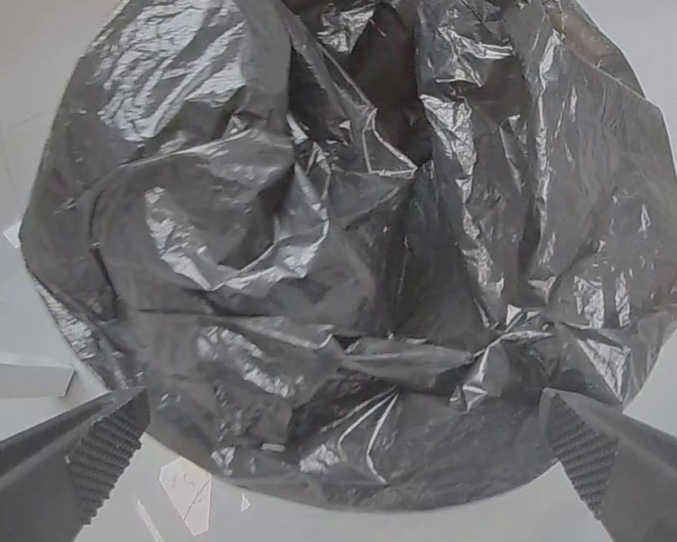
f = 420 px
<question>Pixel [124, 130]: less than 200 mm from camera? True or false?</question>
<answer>true</answer>
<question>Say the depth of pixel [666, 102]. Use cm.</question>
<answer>53.1 cm.</answer>
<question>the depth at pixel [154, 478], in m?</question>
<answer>Approximately 0.318 m.</answer>
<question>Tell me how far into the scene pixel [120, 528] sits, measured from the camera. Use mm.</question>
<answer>The depth is 302 mm.</answer>
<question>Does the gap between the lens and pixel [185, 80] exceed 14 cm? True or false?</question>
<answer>false</answer>
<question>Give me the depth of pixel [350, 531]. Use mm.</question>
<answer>Estimated at 330 mm.</answer>
